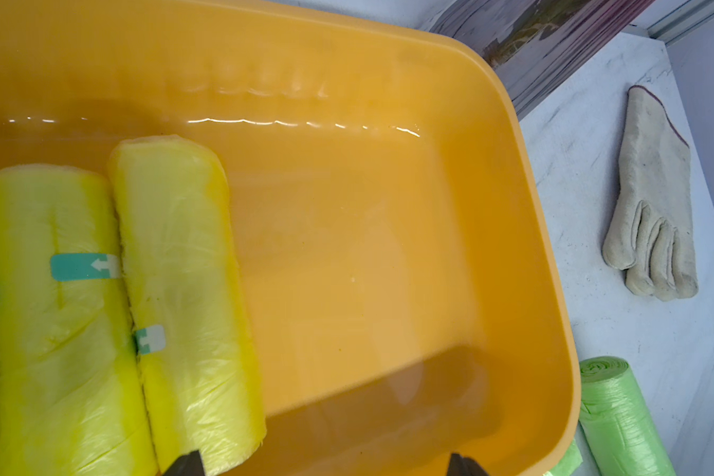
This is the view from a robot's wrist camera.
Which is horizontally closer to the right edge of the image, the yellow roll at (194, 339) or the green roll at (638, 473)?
the green roll

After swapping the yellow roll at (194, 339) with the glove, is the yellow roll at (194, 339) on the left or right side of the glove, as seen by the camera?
right

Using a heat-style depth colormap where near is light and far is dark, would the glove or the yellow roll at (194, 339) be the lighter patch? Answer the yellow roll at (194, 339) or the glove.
the yellow roll

